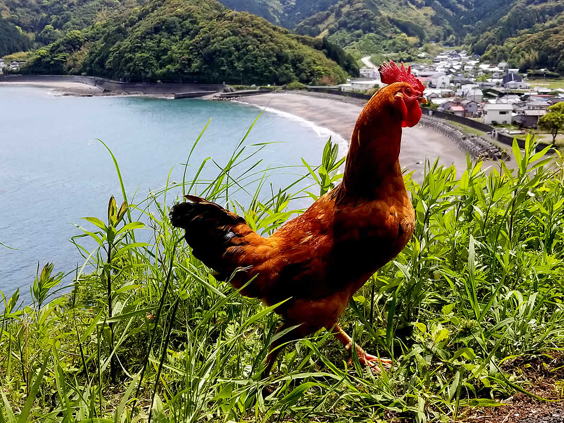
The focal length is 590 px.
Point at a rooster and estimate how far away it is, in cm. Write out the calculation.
Location: (322, 230)
Edges: (261, 376), (424, 87)
Size in pixels = sqrt((424 - 261)^2 + (376 - 87)^2) = 332 px
Physical size: about 50.0 cm
Distance from the camera = focal length * physical size / size in pixels = 590 * 50.0 / 332 = 88.9 cm
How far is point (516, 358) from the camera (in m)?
0.90
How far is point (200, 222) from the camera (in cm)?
91.0
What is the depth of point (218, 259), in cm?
91.3
